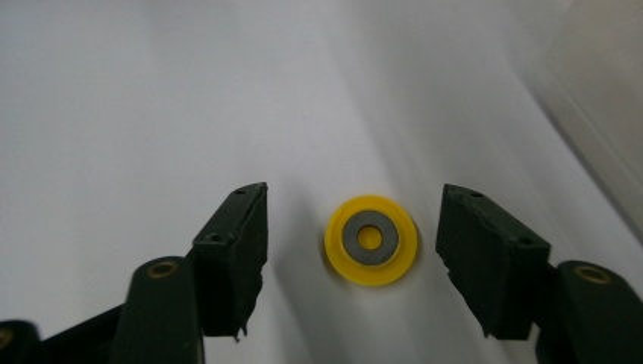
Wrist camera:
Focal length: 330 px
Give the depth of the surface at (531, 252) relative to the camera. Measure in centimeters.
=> About 6.3 centimeters.
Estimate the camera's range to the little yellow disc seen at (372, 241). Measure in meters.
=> About 0.108 meters.
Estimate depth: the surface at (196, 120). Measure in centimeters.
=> About 13.4 centimeters.
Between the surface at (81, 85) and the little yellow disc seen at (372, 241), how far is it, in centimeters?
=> About 14.5 centimeters.
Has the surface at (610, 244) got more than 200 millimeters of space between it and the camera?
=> No.
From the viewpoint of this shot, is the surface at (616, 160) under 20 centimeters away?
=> Yes.
